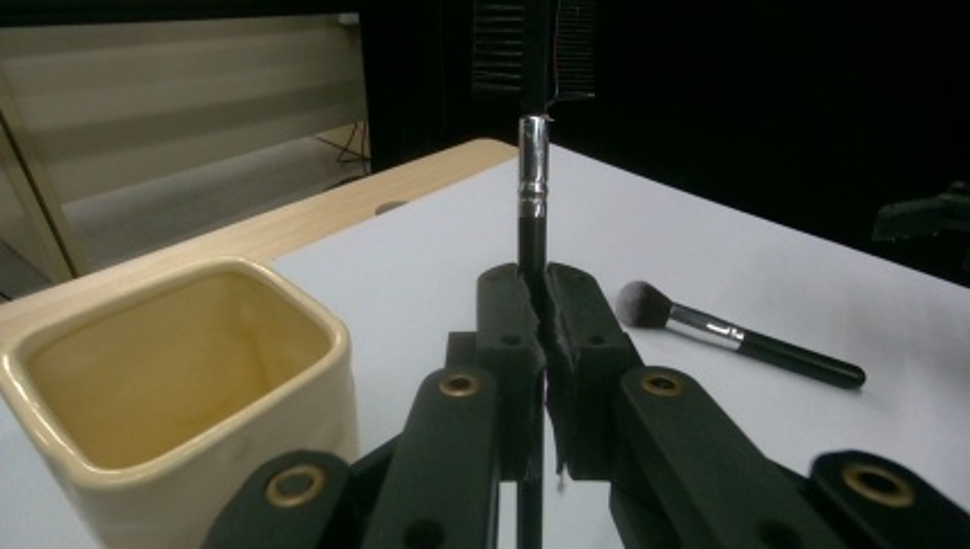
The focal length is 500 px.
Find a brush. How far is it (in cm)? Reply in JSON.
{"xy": [648, 309], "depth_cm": 34.9}
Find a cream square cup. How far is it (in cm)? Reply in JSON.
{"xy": [170, 385], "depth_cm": 19.6}
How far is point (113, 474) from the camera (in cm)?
11.7
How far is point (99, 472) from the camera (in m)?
0.12
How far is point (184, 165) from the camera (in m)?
1.37
